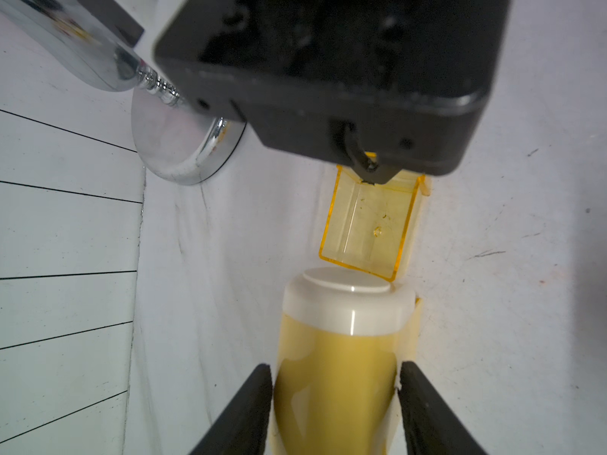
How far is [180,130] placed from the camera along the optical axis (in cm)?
22.3

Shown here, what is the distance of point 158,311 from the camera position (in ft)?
0.82

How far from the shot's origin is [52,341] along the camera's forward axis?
0.873ft

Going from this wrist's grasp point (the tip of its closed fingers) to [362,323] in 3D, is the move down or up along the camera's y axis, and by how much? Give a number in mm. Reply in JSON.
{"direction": "up", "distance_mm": 25}

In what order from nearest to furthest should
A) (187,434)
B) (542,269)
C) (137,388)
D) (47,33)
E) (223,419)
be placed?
(223,419) → (542,269) → (47,33) → (187,434) → (137,388)

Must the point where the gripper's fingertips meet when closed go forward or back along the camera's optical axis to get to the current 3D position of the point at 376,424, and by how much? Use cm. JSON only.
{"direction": "back", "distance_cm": 2.1}

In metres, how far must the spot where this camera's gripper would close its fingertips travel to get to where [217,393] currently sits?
0.15

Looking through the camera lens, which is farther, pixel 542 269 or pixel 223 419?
pixel 542 269

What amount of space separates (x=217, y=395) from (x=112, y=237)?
196 millimetres

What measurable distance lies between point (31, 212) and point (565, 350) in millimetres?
394

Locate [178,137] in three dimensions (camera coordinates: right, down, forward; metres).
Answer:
(-0.105, -0.072, 0.224)

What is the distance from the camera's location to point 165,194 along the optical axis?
0.838 ft

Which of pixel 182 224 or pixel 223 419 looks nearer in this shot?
pixel 223 419

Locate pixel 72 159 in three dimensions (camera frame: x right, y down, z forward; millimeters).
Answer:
(-224, -63, 264)

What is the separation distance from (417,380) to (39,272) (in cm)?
33.2

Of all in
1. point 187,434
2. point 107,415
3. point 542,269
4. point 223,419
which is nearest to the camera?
point 223,419

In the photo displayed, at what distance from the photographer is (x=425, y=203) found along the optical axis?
0.448 ft

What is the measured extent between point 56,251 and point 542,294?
1.241 feet

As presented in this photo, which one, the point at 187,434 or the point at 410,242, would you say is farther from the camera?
the point at 187,434

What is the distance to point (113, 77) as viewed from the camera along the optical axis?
7.46 inches

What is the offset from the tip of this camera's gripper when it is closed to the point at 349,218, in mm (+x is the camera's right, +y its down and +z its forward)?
(23, -56, 63)

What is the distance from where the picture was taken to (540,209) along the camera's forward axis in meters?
0.11

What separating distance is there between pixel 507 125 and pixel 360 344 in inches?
4.97

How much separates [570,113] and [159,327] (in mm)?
322

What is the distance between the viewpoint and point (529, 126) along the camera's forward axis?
0.12 meters

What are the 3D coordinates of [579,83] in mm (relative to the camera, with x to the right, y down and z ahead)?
(127, -62, 108)

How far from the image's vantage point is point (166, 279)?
0.810 feet
